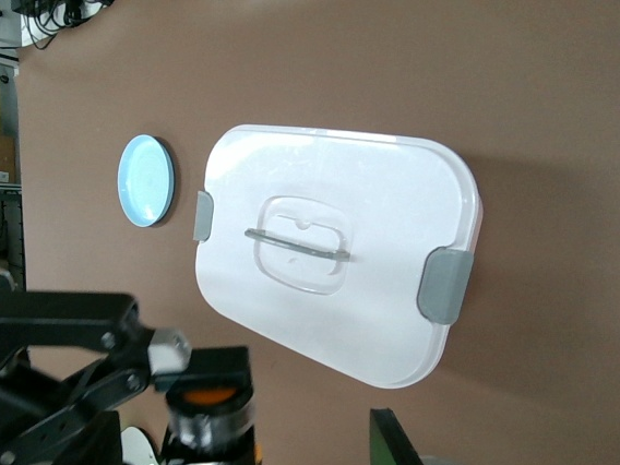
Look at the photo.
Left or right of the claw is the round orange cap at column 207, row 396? left
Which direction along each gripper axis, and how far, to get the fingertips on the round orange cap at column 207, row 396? 1.0 inches to the left, then 1.0 inches down, then 3.1 inches forward
